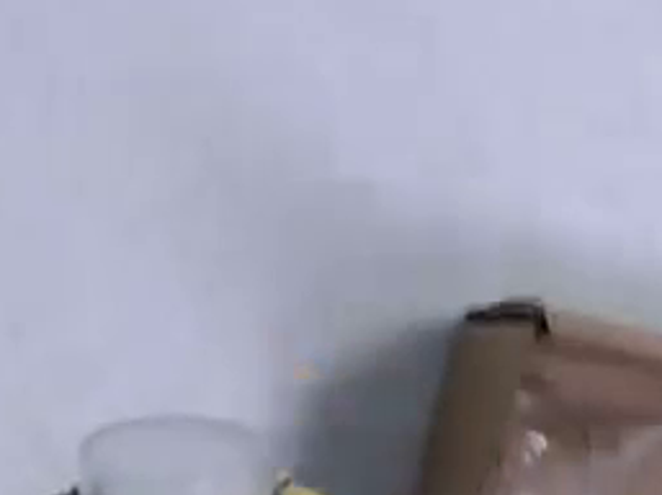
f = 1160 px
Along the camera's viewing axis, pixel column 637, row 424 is 28.8cm out.
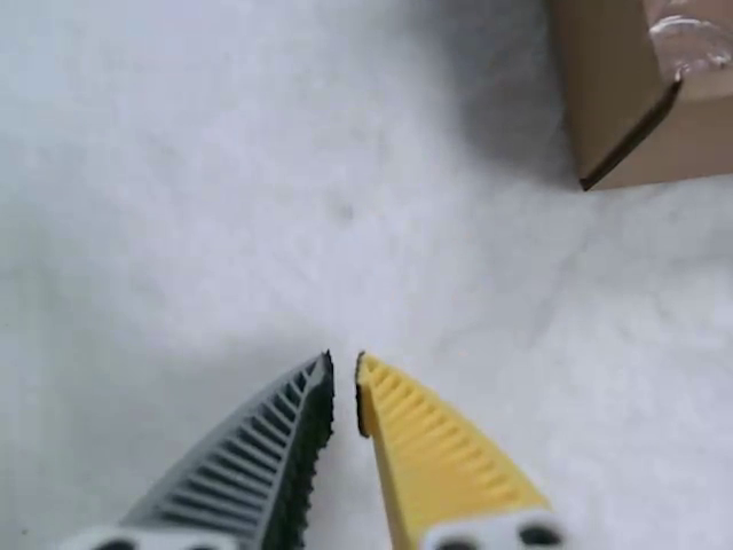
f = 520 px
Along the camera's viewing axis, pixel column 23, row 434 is 15.6cm out.
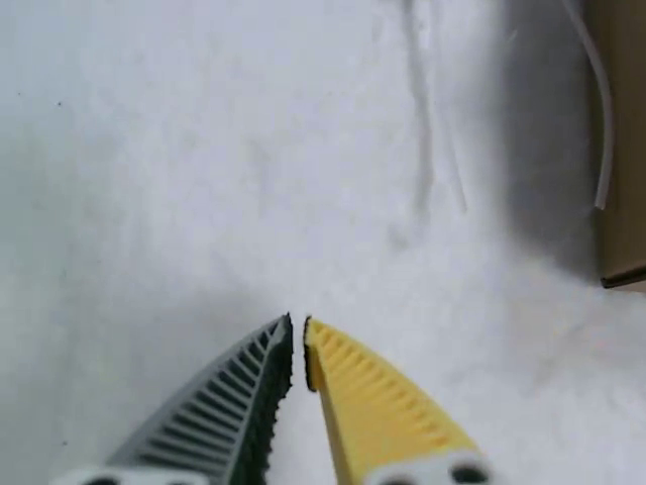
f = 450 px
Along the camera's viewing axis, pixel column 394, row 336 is 15.4cm out.
